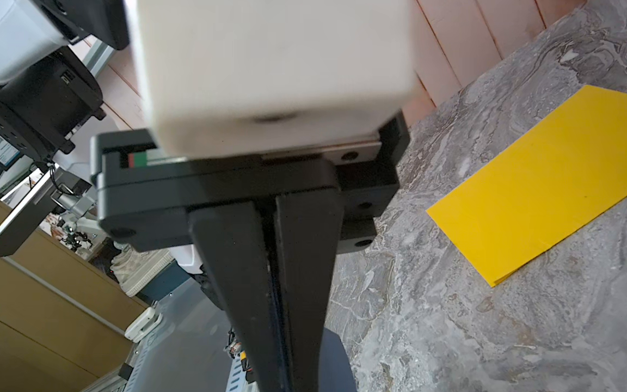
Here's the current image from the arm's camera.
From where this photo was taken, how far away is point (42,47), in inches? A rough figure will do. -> 10
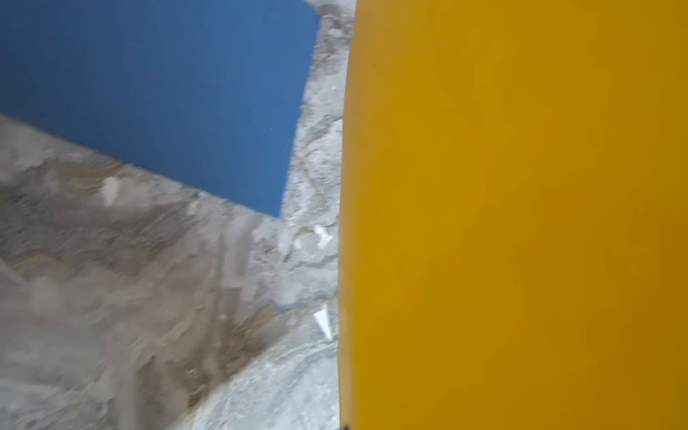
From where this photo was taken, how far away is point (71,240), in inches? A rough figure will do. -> 11
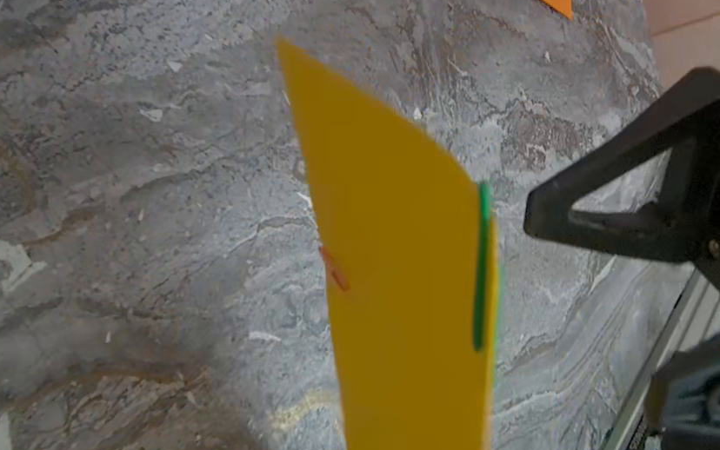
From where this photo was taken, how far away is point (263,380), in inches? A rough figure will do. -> 9
